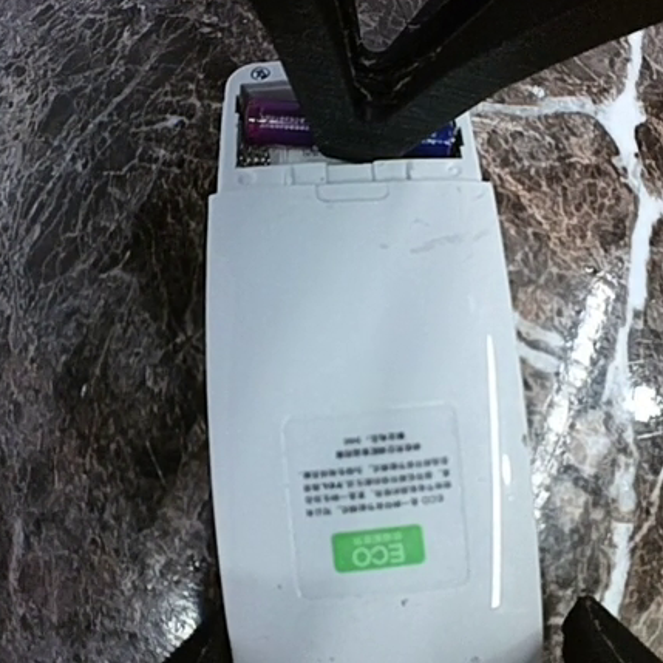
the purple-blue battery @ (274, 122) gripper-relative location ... 27 millimetres left, 89 millimetres up, 44 millimetres forward.
